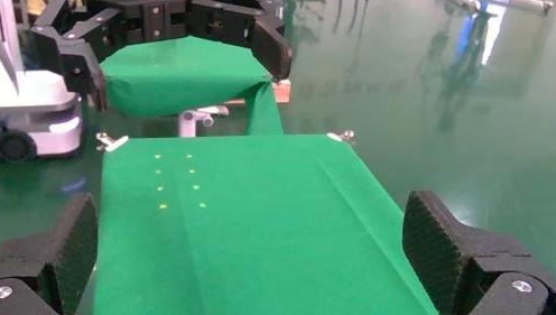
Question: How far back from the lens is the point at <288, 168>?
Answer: The camera is 106.8 centimetres from the point at <288, 168>.

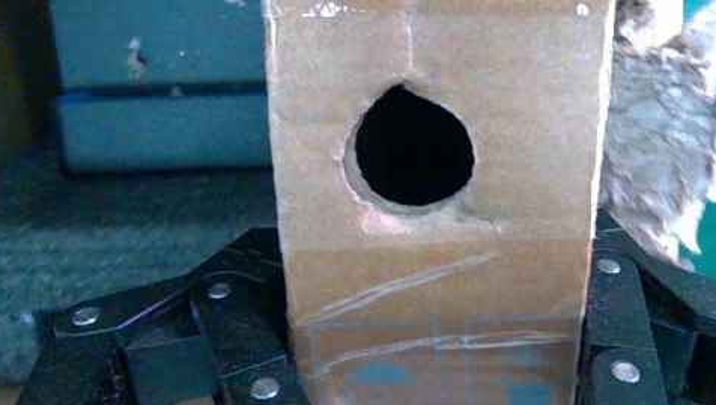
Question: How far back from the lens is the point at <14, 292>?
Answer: The camera is 31.7 centimetres from the point at <14, 292>.

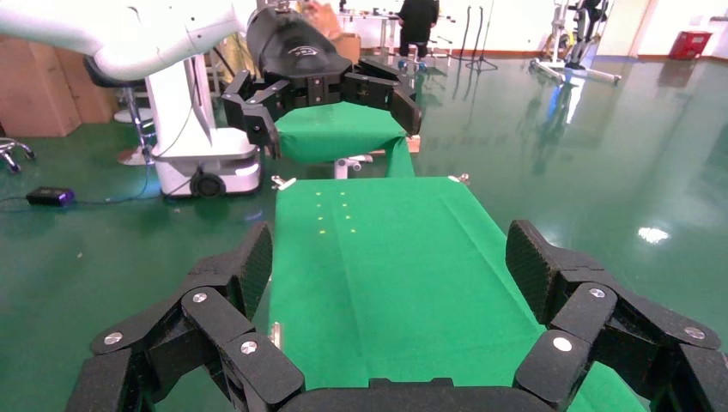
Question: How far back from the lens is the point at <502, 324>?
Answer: The camera is 69.4 centimetres from the point at <502, 324>.

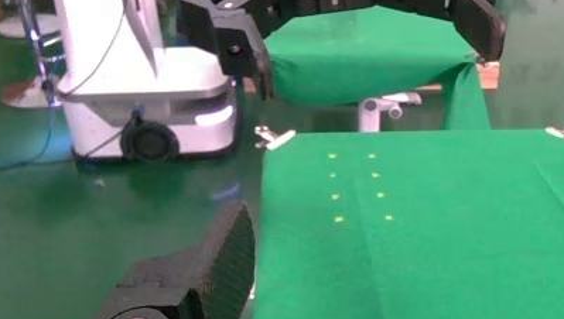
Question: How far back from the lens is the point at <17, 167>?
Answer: The camera is 225.1 centimetres from the point at <17, 167>.

